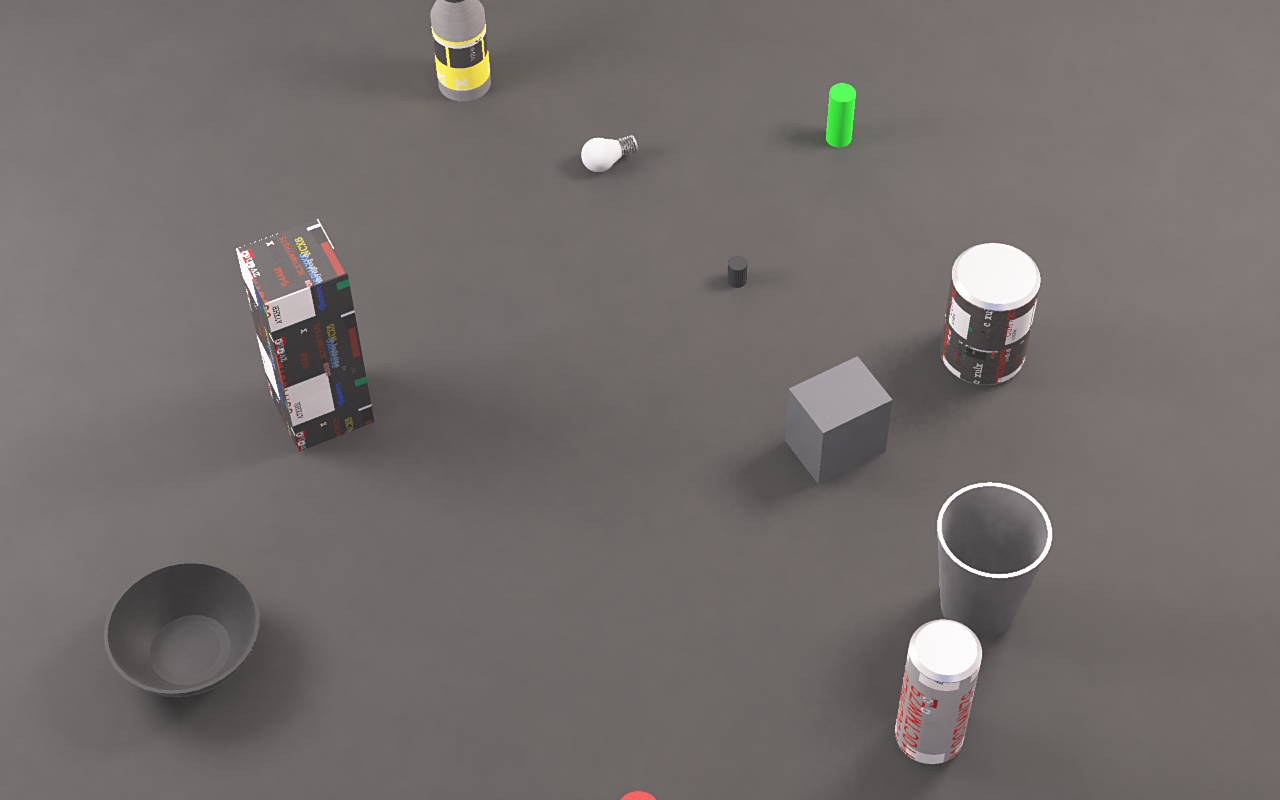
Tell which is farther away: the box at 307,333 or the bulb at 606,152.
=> The bulb is further.
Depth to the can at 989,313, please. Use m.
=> Depth: 1.84 metres.
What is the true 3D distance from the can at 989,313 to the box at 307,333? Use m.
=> They're about 0.56 metres apart.
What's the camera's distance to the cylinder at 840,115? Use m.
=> 2.06 metres, roughly.
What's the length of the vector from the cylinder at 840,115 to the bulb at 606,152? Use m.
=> Close to 0.22 metres.
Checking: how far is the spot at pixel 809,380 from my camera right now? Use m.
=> Approximately 1.84 metres.
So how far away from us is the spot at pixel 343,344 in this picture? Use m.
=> Roughly 1.81 metres from the viewpoint.
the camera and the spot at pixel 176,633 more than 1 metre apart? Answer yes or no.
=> yes
